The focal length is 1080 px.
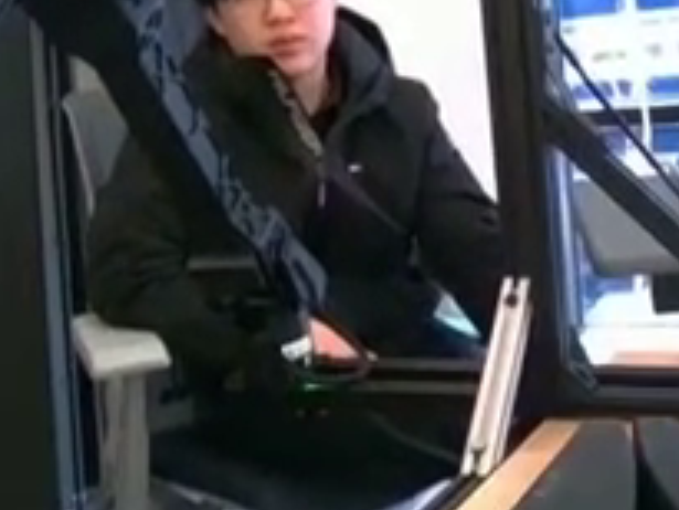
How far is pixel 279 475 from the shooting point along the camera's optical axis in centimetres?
148.6

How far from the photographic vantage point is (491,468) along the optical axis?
0.706 metres

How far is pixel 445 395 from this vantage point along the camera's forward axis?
2.741ft

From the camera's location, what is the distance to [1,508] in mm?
2890

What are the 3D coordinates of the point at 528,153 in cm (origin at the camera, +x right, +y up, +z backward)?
(13.4, 7.1, -74.8)

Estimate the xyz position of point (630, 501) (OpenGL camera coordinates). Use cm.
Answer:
(2.3, -1.9, -8.1)

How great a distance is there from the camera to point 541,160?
29.41 inches

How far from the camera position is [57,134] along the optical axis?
2703mm

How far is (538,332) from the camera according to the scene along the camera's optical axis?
77.1 centimetres

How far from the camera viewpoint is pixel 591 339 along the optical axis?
0.801 metres

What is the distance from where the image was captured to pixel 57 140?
270.1 centimetres

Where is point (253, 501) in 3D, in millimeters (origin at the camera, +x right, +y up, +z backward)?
(-112, -342, -1532)

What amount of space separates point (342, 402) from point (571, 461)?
818mm
